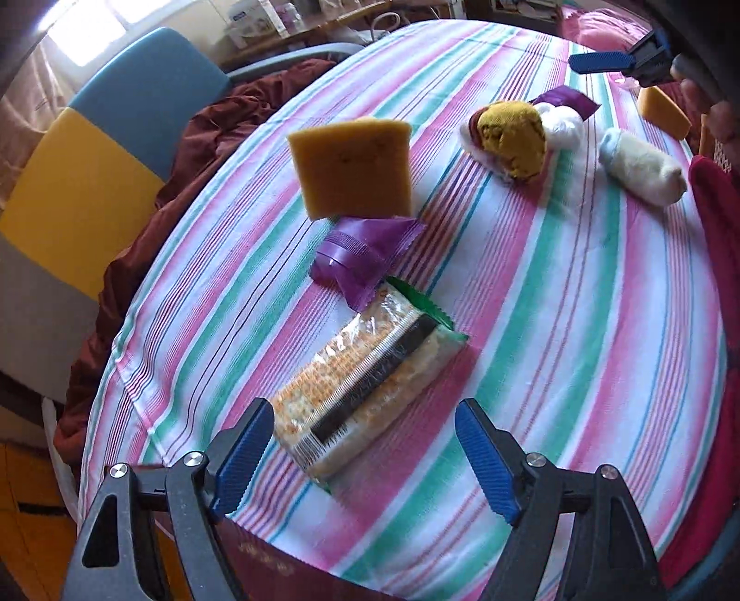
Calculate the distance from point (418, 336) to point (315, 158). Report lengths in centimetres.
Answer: 10.7 cm
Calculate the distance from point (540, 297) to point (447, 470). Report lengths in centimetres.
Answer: 10.2 cm
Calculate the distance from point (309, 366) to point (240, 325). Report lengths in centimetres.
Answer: 7.5 cm
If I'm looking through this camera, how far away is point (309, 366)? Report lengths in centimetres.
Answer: 13.8 cm
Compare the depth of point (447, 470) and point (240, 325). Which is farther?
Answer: point (240, 325)
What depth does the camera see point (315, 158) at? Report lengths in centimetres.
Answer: 13.3 cm
